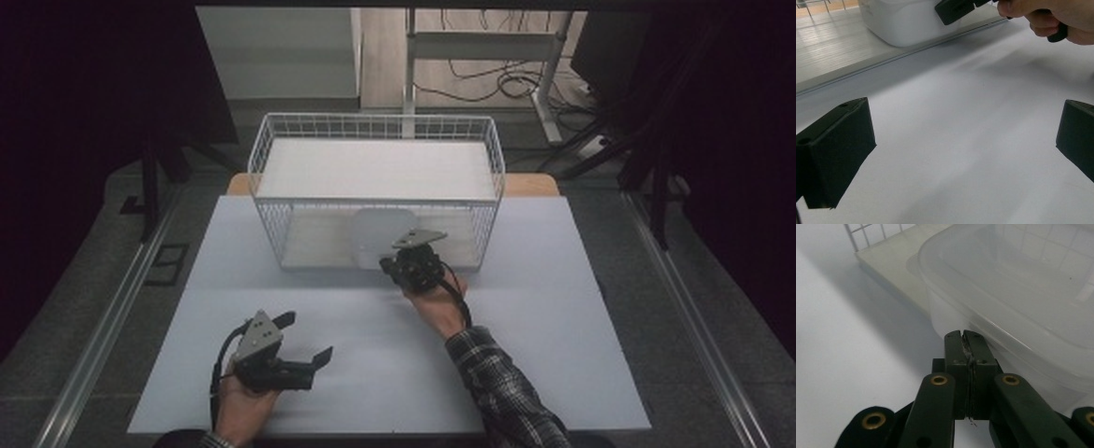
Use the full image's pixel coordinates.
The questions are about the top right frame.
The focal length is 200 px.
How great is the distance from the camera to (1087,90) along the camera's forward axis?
244mm

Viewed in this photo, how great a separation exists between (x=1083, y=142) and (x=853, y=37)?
0.280 meters

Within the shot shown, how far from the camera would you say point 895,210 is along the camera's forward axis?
13.7cm

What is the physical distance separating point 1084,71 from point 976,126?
19.5 cm

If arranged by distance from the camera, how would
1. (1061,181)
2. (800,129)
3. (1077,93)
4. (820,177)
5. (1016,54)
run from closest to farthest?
(820,177) < (1061,181) < (800,129) < (1077,93) < (1016,54)

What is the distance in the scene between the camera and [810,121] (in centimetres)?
18.7

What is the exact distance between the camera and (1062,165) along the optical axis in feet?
0.550

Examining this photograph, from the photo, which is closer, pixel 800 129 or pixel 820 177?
pixel 820 177

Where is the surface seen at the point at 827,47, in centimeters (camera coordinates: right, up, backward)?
(-14.3, 7.9, -24.8)

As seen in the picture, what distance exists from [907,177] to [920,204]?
0.075 feet

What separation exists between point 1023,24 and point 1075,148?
0.351 m

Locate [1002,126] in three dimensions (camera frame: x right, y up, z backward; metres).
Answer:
(0.056, -0.014, -0.195)

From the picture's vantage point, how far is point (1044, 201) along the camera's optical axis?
0.146 metres

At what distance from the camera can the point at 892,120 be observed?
0.631ft

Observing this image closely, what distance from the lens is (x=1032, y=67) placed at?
0.271 m

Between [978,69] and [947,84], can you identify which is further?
[978,69]

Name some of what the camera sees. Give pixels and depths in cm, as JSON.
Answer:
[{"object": "container", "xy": [903, 23], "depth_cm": 23.4}]

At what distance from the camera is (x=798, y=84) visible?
0.654 feet
